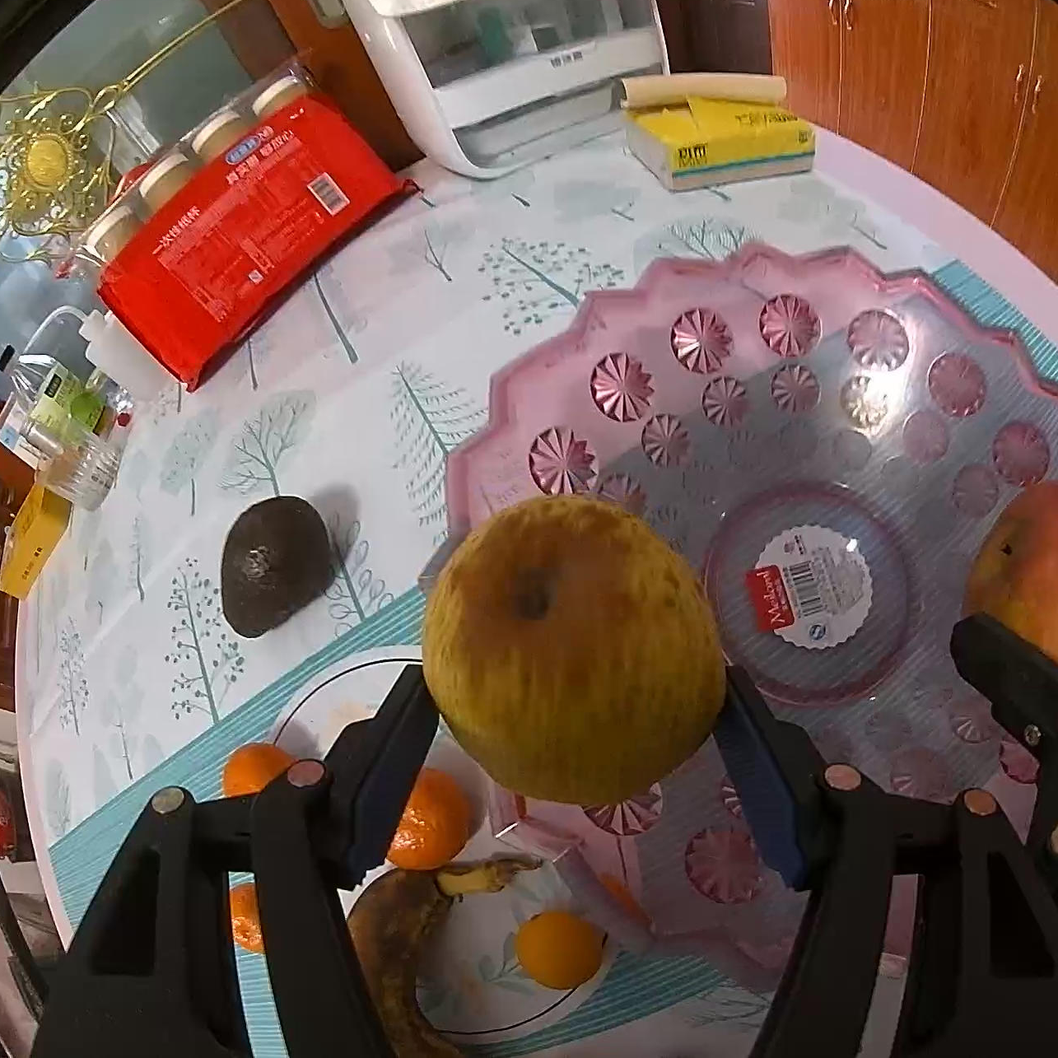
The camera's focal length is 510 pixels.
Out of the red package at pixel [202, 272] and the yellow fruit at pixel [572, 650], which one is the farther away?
red package
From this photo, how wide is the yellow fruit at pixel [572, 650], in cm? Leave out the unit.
6.2
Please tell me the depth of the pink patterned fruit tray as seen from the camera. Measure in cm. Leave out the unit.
20.7
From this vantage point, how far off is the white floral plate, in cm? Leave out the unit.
17.2
